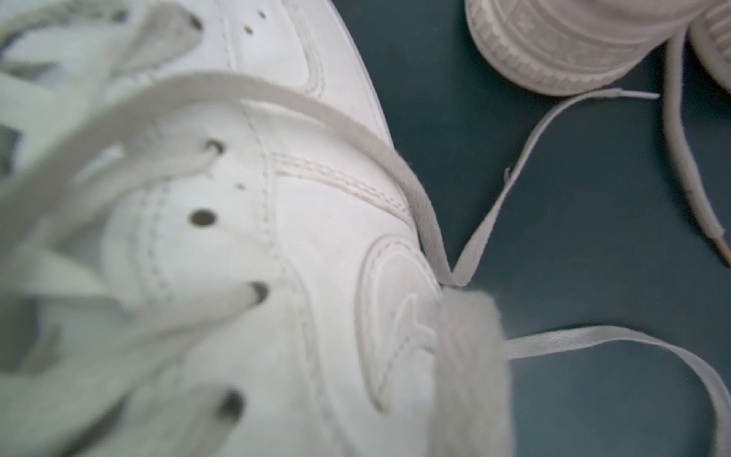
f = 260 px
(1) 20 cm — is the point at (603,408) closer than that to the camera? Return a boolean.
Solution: True
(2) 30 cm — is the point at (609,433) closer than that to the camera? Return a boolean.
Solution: True
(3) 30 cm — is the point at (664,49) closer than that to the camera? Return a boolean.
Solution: True
